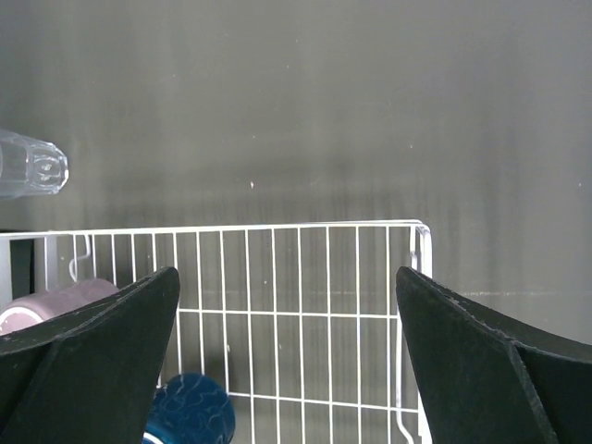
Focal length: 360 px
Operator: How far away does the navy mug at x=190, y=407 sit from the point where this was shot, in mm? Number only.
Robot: 324
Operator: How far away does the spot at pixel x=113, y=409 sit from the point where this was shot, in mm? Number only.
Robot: 94
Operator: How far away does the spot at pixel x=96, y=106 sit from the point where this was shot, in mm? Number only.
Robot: 441
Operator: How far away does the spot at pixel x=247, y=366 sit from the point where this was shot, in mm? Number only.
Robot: 404
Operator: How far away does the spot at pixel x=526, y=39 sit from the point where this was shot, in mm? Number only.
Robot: 324
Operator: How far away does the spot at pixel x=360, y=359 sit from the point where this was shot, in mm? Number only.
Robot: 372
